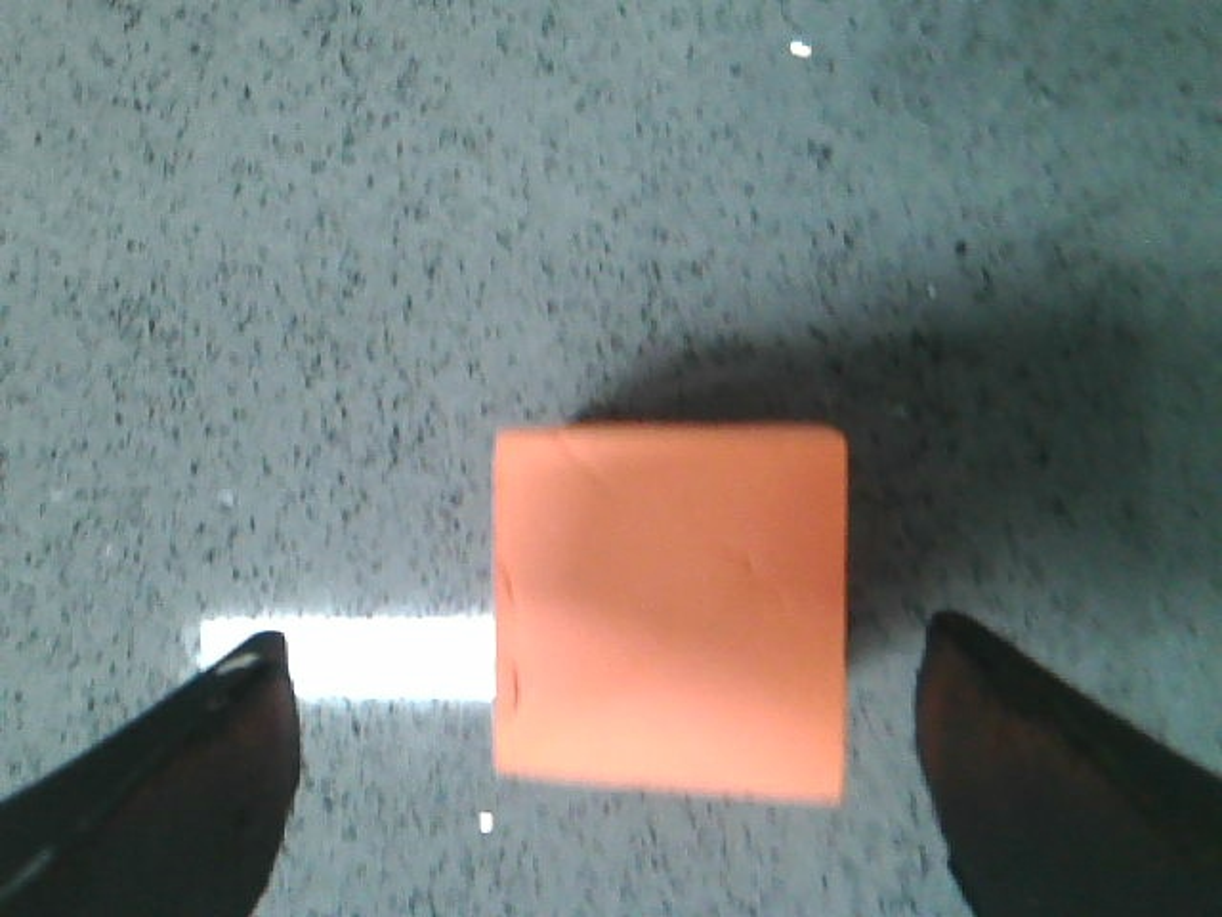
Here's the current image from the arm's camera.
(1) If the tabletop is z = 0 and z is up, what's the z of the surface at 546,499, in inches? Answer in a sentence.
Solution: It's 2 in up.
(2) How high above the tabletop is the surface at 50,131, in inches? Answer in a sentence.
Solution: It's 0 in up.
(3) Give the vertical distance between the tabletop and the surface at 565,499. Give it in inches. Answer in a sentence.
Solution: Its height is 2 in.
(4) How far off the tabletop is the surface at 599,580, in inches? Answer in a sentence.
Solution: It's 2 in up.
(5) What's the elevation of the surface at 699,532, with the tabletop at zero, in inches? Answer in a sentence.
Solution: Its height is 2 in.
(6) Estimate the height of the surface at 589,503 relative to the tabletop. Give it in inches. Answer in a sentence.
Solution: It's 2 in up.
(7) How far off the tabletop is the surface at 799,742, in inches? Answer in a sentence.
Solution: It's 2 in up.
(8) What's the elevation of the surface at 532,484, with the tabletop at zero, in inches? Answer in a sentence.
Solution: It's 2 in up.
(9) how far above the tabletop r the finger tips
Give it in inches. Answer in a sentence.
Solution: I'd estimate 4 in.
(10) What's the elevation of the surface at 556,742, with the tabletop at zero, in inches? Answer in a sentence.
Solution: Its height is 2 in.
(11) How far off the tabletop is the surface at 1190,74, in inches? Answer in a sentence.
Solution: Its height is 0 in.
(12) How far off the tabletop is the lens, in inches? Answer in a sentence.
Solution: It's 9 in up.
